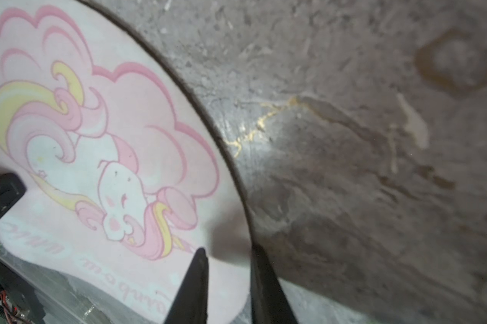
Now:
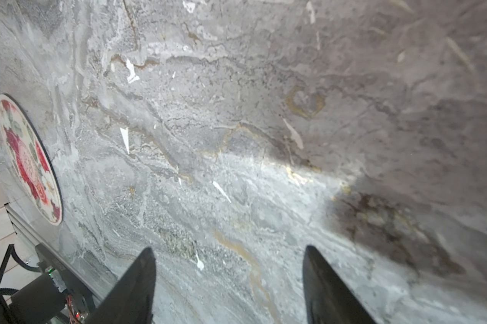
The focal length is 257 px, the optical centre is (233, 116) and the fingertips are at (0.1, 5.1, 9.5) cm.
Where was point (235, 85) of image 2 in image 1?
[303, 26]
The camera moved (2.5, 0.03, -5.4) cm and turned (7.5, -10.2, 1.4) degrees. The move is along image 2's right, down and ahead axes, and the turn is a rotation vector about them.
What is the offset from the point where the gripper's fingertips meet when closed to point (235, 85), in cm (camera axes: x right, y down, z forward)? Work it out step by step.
In image 1: (303, 26)
Lens distortion: small
Without the rotation = (303, 26) rotated by (-7.5, 10.2, -1.4) degrees = (350, 56)
Shift in x = 350 - 235 = 115 px
Pixels from centre = 350 - 233 = 117 px
Depth = (focal length · move right - pixels from centre · move ahead) / shift = (257 · 2.5 - 117 · (-5.4)) / 115 = (642.5 - (-631.8)) / 115 = 1274.3 / 115 = 11.1 cm
Right of the camera = (x - centre x) · depth / focal length = (235 - 233) · 11.1 / 257 = 0.1 cm
Down from the camera = (y - centre y) · depth / focal length = (85 - 116) · 11.1 / 257 = -1.3 cm
From the fingertips = (right, down, depth) - fingertips = (0.1, -1.3, 11.1) - (0.1, 5.1, 9.5) = (0.0, -6.4, 1.6) cm
Between the fingers? no
